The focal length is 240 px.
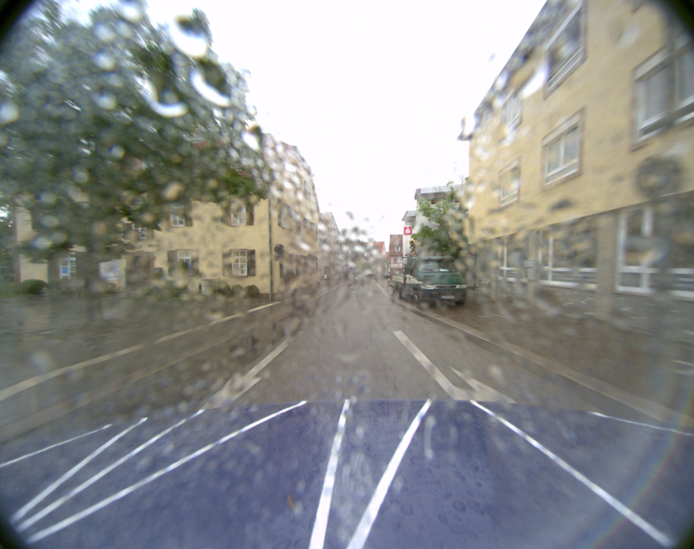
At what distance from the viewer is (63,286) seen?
13.7 metres

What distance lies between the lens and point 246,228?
13905mm

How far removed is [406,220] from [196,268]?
3013 cm

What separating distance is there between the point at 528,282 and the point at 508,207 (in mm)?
3648

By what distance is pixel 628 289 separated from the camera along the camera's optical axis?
20.0ft

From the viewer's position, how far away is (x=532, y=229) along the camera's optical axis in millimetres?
9439

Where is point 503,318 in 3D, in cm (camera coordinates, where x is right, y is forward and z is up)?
(771, 1214, -204)

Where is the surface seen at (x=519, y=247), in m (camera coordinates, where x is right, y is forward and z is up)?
(8.65, 12.33, 1.51)

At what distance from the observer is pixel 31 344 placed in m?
5.96

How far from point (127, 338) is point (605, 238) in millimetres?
13091

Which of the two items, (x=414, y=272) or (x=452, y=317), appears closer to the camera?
(x=452, y=317)

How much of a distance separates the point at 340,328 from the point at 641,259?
1492 cm

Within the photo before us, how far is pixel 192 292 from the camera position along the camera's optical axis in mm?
13887

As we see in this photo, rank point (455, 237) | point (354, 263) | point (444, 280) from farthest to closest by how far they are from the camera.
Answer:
point (354, 263) → point (455, 237) → point (444, 280)

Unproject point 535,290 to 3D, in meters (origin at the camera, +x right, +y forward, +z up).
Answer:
(7.28, 9.45, -0.53)

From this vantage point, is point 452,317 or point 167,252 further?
point 167,252

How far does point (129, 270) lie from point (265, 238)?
7.18 m

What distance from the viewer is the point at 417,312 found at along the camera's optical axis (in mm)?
9749

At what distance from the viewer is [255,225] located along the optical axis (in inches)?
543

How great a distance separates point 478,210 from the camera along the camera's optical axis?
47.9 feet

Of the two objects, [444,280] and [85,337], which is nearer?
[85,337]

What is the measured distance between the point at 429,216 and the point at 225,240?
1606 cm

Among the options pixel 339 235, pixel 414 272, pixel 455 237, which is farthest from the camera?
pixel 339 235
